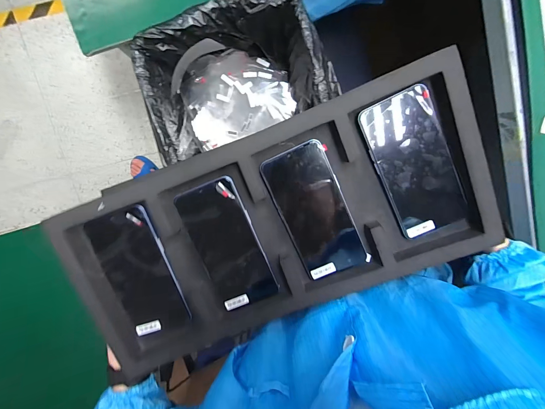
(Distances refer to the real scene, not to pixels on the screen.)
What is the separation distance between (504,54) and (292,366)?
0.523m

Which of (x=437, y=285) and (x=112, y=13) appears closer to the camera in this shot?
(x=437, y=285)

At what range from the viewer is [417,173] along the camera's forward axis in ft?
1.039

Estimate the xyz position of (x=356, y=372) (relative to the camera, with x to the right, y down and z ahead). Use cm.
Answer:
(7.8, 15.5, 25.6)

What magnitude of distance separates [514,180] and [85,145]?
126.6 centimetres

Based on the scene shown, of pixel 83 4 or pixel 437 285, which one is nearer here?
pixel 437 285

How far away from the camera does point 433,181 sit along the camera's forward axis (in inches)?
12.46

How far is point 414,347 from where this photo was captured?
25.4 cm

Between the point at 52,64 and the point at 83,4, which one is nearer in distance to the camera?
the point at 83,4

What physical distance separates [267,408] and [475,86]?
563 millimetres

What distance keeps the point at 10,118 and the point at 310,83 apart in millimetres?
1170

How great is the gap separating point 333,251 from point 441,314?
0.759 ft

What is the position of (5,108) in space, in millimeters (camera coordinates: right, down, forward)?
(-985, -352, 1026)

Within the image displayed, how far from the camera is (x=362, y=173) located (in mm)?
330

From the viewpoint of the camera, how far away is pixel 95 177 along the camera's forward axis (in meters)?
1.061

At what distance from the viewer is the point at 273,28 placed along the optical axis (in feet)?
1.758

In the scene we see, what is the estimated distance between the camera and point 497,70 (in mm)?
425

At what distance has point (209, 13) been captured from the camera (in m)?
0.475

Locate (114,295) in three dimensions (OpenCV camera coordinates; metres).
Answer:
(-0.197, 0.114, 0.348)

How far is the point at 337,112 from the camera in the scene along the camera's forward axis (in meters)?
0.297

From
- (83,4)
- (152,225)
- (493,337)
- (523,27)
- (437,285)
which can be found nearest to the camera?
(493,337)

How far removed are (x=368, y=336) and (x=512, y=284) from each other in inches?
8.73

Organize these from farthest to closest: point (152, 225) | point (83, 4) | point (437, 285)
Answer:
point (83, 4)
point (152, 225)
point (437, 285)
